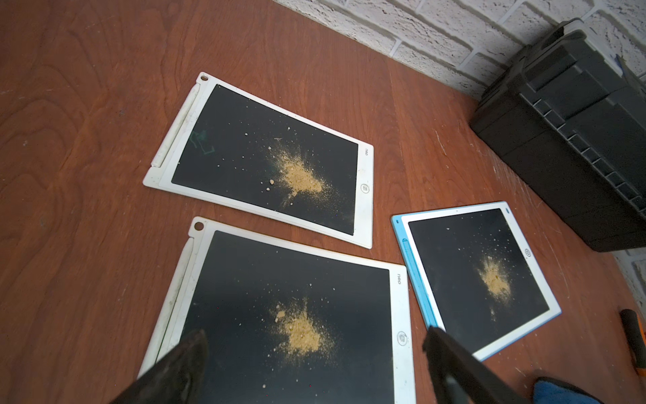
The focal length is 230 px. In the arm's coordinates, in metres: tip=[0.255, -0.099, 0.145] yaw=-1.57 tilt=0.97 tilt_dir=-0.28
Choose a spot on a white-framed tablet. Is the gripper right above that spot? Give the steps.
White-framed tablet: pixel (243, 156)
Where the gripper would land: (263, 329)
Error right in the picture ~ -0.040 m
Error up in the picture ~ 0.168 m
Picture right, in the arm's axes = (cos(yaw), sin(yaw)) = (cos(-1.57), sin(-1.57)) = (0.001, -1.000)
Picture up, in the arm's axes = (-sin(yaw), cos(yaw)) = (1.000, 0.001)
Move = error right * picture right + error up * picture up = -0.040 * (0.001, -1.000) + 0.168 * (1.000, 0.001) = (0.168, 0.040) m
Goal = tip + move = (0.255, -0.099) + (0.168, 0.040) = (0.423, -0.059) m
Length of the move = sqrt(0.168**2 + 0.040**2) = 0.173 m
Lined up (within 0.02 m)? 0.173 >= 0.02, so no
